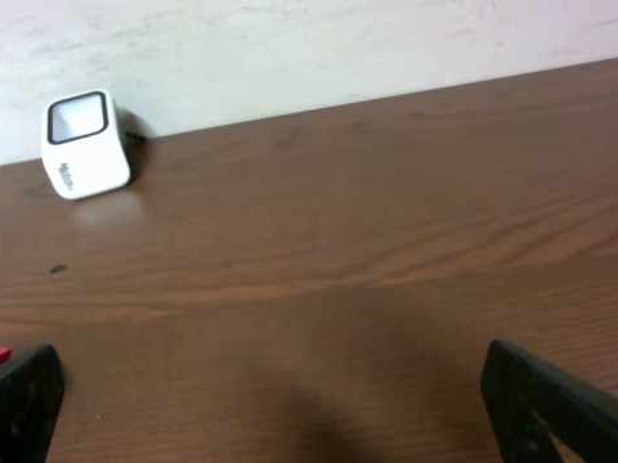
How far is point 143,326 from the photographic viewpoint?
300 mm

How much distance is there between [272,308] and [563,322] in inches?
7.18

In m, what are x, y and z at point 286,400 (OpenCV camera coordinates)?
(-0.014, 0.099, 0.243)

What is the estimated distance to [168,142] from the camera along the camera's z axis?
1.830ft

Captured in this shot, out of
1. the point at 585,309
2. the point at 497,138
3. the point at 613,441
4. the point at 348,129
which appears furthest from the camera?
the point at 348,129

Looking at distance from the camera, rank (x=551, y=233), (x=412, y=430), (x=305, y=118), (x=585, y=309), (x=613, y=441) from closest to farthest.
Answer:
1. (x=613, y=441)
2. (x=412, y=430)
3. (x=585, y=309)
4. (x=551, y=233)
5. (x=305, y=118)

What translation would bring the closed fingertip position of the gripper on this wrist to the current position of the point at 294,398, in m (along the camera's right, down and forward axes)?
(0.001, 0.063, 0.150)

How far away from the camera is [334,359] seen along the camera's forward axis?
26.2 cm

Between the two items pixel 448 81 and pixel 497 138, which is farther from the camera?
pixel 448 81

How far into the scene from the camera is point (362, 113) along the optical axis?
1.779 ft

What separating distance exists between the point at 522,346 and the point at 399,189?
0.18 meters

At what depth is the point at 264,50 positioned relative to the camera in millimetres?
526

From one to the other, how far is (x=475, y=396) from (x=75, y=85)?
1.877 feet

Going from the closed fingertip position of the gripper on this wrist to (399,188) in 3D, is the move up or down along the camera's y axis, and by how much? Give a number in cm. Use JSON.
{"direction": "up", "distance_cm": 7.5}

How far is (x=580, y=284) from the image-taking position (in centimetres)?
28.8

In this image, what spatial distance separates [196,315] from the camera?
0.30 m

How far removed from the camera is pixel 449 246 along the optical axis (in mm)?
330

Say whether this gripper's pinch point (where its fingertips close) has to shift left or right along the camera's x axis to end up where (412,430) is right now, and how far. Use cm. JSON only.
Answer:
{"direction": "right", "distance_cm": 6.3}

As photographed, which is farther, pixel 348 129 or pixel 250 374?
pixel 348 129

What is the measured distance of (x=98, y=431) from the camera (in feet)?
0.78

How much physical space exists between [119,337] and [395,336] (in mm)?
195

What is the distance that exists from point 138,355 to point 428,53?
0.50 m

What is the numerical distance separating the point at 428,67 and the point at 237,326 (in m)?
0.44

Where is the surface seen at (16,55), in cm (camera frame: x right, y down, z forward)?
(-37.7, -22.7, 49.7)

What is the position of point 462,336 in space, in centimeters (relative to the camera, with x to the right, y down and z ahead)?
(9.3, 6.4, 26.6)

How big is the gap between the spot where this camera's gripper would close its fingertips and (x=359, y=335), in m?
0.19

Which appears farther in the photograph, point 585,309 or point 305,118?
point 305,118
